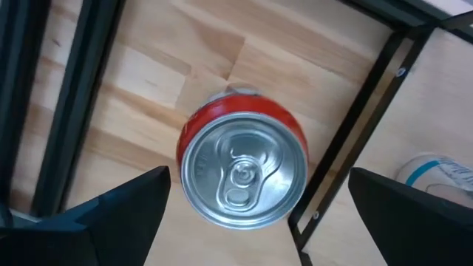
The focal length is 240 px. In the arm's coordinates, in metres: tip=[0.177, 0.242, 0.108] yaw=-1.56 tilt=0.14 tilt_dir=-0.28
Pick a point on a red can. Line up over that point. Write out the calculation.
Red can: at (242, 176)
Going straight down, the gripper lands at: (260, 177)
Error right in the picture ≈ -0.009 m
Error up in the picture ≈ 0.004 m
Picture right, in the arm's axes = (cos(yaw), sin(yaw)) = (cos(-1.56), sin(-1.56)) = (0.011, -1.000)
Picture up, in the arm's axes = (-sin(yaw), cos(yaw)) = (1.000, 0.011)
Move = error right * picture right + error up * picture up = -0.009 * (0.011, -1.000) + 0.004 * (1.000, 0.011) = (0.004, 0.009) m
Goal = tip + move = (0.177, 0.242) + (0.004, 0.009) = (0.181, 0.251) m
Length of the move = sqrt(0.004^2 + 0.009^2) = 0.010 m
Lined up to begin with (within 0.02 m)? 0.010 < 0.02, so yes
